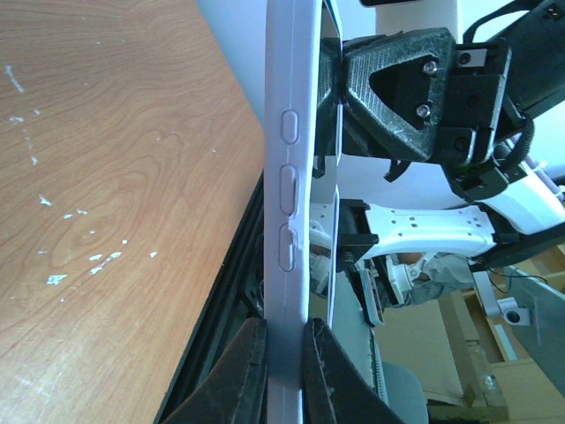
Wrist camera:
From the phone case at (287,177) to the spot at pixel (49,75) it is 283 mm.
Between the spot at pixel (49,75) and the spot at pixel (379,23), the one that lies farther from the camera is the spot at pixel (49,75).
When the phone case at (287,177) and the spot at pixel (171,299) are compared by camera distance, the farther is the spot at pixel (171,299).
Along the camera's viewing axis, the spot at pixel (48,73) is 267 mm out.
The spot at pixel (278,360) appears at a camera distance of 87 mm.
From the viewpoint of this photo, the spot at pixel (435,399) is 3063 mm away.
The range from the camera to the spot at pixel (418,344) is 3394 mm.
